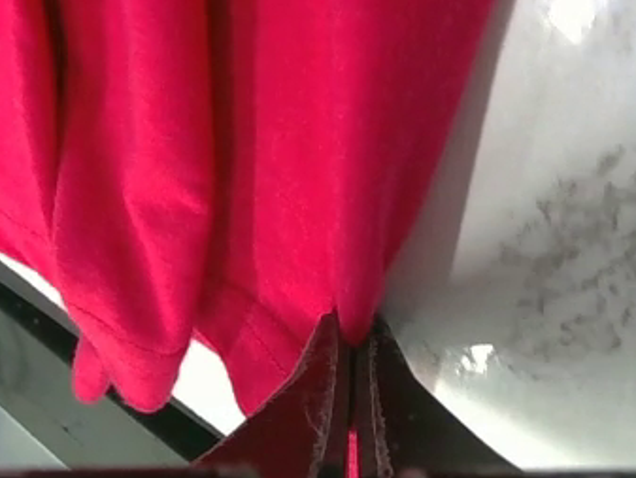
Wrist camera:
How big is the sideways gap from the hand to the red fabric at pixel [178, 8], and which way (cm)? Round it. Write numbers in words.
Three centimetres to the left.
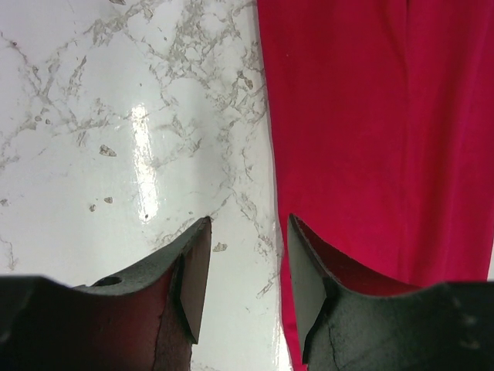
How big is the sideways gap from the hand to the red cloth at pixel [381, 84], and which way (cm)? Round it. Write numbers in words.
Nine centimetres to the right.
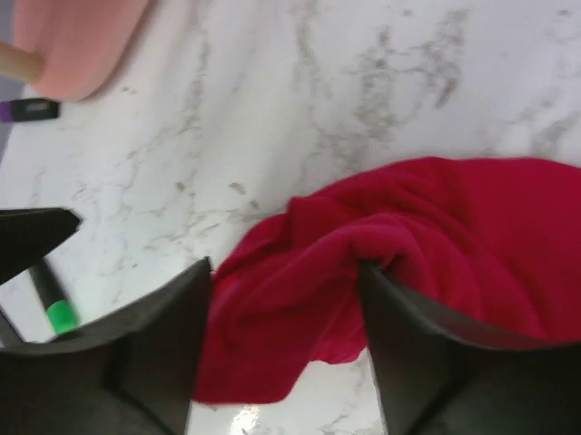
How big is the sideways gap from the hand to the red fabric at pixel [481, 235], and which way (cm)? Round it. Write numbers in words.
Eleven centimetres to the right.
